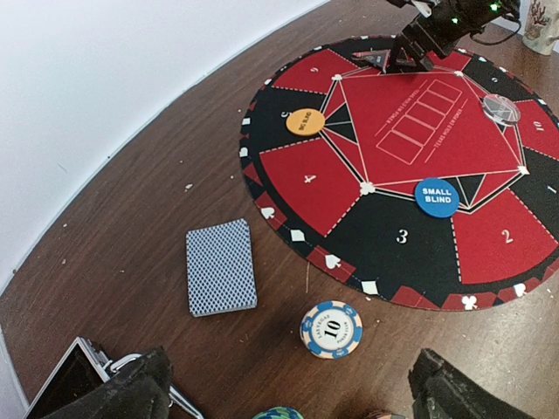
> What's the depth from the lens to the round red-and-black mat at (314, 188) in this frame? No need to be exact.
Approximately 31 cm.
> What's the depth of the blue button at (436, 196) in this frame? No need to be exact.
Approximately 27 cm.
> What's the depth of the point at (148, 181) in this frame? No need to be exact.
Approximately 36 cm.
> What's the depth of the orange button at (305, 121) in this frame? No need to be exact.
Approximately 36 cm.
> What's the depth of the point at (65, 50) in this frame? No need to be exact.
Approximately 28 cm.
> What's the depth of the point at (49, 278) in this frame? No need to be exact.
Approximately 31 cm.
